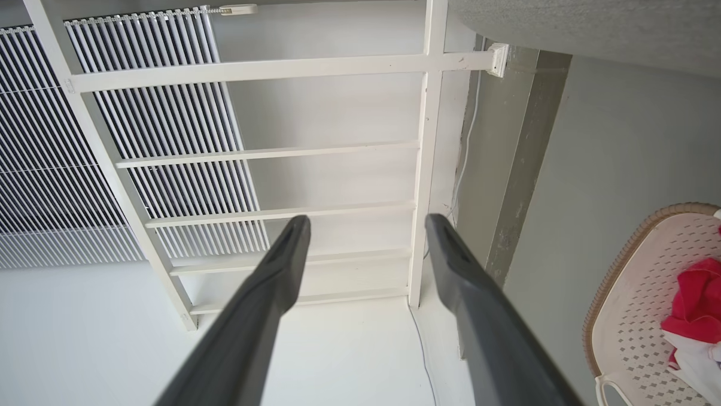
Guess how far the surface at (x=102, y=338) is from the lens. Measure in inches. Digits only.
41.9
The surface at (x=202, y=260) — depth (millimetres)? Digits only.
1059
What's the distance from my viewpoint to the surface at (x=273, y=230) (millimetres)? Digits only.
1102
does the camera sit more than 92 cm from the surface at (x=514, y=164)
nope
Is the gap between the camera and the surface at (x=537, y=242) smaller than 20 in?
nope
